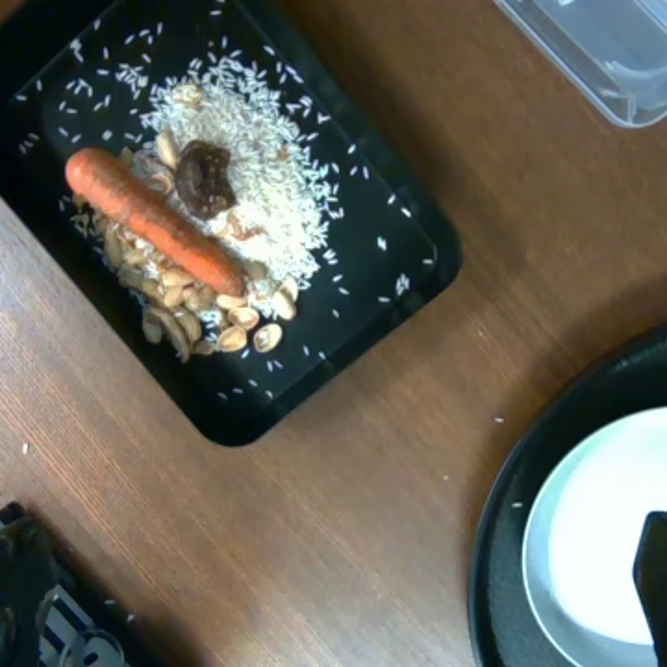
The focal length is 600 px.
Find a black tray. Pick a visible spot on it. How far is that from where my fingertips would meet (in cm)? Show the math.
Where the fingertips would meet: at (344, 547), depth ≈ 9.5 cm
Black tray: at (4, 91), depth ≈ 36.4 cm
Forward = object depth − fingertip depth = 36.4 − 9.5 = 26.9 cm
Right of the fingertips ≈ -21.0 cm
Down from the fingertips ≈ -18.2 cm
Distance = √(forward² + right² + down²) = √(26.9² + (-21.0)² + (-18.2)²) = 38.7 cm
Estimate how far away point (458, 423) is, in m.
0.385
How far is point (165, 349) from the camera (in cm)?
37.1
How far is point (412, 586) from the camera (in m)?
0.397
